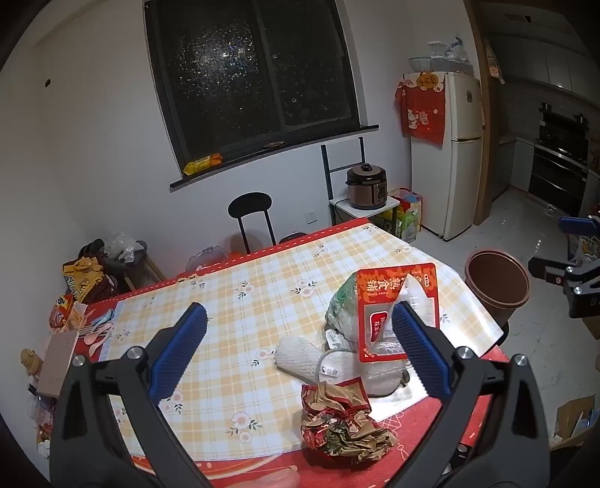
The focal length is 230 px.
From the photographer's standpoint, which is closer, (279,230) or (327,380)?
(327,380)

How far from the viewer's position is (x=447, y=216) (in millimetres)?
1586

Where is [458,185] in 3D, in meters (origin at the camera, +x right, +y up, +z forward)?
(1.204, 0.422, 1.421)

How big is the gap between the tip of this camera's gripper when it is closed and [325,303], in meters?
0.45

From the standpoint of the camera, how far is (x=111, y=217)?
1.13 meters

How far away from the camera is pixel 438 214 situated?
1676 millimetres

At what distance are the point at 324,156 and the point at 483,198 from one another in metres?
1.52

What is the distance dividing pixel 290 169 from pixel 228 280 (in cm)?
104.9

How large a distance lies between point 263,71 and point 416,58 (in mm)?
1146

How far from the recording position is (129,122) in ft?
3.14

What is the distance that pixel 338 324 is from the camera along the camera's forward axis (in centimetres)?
43.0

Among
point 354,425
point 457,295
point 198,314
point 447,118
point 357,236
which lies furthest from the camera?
point 447,118

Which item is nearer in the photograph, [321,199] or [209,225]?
[209,225]

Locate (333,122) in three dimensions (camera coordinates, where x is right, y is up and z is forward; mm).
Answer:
(260, 926, 1639)

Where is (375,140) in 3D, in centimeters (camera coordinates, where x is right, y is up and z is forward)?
(61.1, 81.2, 169.1)

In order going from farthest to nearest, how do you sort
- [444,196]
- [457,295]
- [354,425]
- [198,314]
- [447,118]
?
[444,196]
[447,118]
[457,295]
[354,425]
[198,314]

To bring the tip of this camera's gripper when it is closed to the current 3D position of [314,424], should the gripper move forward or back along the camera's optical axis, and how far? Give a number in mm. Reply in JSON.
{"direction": "forward", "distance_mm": 111}

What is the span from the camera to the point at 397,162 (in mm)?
1870

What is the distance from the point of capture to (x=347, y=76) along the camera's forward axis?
147.7cm

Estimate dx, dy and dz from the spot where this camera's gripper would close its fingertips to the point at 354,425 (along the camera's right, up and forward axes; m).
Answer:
(0.077, -0.226, 0.112)

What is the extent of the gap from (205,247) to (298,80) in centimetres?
137.6

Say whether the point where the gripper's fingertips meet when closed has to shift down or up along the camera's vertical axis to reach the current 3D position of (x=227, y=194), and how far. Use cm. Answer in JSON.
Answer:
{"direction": "up", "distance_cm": 33.3}

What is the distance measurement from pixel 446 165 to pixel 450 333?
1.48 metres

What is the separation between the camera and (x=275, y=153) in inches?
56.71

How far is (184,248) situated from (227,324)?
3.554ft

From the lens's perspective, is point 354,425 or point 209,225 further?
point 209,225

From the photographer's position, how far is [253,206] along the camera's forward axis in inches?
48.65
